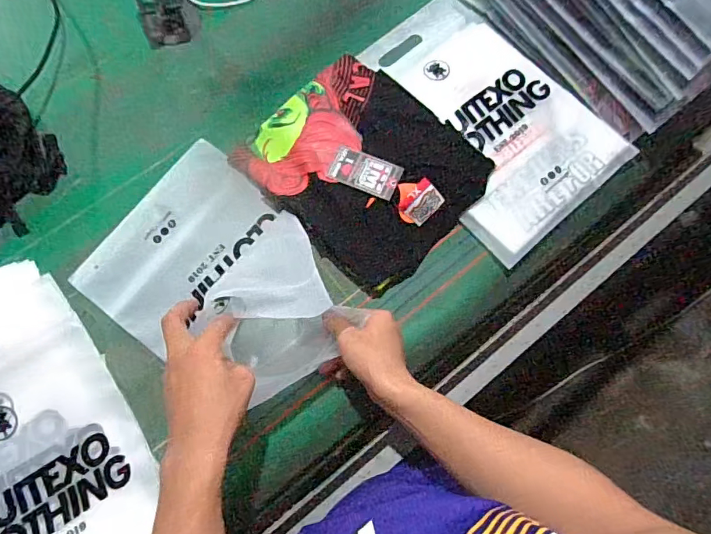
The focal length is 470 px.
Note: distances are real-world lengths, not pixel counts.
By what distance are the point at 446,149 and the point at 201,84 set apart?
0.362m

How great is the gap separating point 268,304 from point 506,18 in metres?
0.536

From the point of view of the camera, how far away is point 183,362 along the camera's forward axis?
1.334 ft

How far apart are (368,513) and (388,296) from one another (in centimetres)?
24.8

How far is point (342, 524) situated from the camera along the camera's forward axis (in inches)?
16.78

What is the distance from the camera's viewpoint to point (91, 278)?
22.91 inches

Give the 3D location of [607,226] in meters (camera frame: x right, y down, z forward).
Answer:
(0.335, -0.053, 0.623)

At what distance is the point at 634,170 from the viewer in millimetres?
633

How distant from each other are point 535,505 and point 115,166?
64.2cm

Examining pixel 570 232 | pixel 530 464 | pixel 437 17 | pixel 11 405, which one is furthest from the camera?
pixel 437 17

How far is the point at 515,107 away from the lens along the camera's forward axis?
64.1 cm

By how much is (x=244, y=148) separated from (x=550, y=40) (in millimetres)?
438

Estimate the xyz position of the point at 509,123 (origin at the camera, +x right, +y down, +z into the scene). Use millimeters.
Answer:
(206, -190, 633)

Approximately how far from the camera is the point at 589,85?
63.6cm

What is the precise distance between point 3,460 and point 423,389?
1.506 ft

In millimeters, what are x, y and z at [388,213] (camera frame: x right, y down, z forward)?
(43, -67, 596)

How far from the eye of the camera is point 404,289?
581 mm

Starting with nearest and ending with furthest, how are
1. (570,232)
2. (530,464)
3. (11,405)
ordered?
(530,464)
(11,405)
(570,232)

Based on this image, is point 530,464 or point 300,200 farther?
point 300,200

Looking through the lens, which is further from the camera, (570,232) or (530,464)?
(570,232)

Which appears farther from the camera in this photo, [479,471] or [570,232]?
[570,232]

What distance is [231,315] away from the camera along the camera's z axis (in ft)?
1.507

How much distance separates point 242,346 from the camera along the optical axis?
55.6 cm
